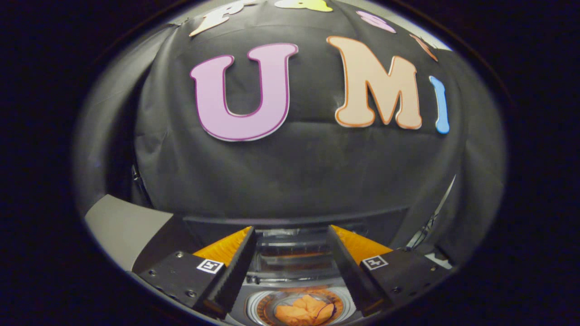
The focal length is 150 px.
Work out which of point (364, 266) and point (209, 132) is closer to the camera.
point (364, 266)
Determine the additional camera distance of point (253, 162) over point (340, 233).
24.5 centimetres
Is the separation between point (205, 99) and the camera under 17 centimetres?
no
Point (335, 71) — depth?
26.2 centimetres
